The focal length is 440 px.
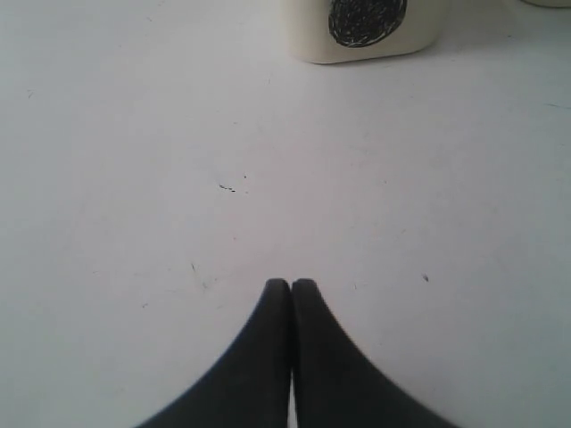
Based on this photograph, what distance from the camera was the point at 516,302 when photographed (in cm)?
25.0

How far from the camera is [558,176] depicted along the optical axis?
303mm

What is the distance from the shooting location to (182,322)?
0.848 feet

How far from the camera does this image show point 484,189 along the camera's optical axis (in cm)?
30.0

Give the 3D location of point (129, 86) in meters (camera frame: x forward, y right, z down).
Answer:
(0.396, -0.138, -0.097)

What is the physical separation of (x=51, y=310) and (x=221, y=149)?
0.158m

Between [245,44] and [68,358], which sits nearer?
[68,358]

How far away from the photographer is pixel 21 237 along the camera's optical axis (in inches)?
12.06

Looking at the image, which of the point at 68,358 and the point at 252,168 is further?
the point at 252,168

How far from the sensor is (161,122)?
1.196 ft

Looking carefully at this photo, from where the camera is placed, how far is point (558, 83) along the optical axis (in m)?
0.357

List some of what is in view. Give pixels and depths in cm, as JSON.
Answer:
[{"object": "circle bin", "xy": [366, 27], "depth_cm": 33.6}]

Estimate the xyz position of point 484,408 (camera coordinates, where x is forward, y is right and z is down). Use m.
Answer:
(0.218, 0.099, 0.105)

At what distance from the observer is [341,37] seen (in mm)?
342

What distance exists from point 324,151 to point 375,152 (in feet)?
0.124

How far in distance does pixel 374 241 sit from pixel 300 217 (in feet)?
0.169

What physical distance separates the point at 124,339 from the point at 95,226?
0.295ft
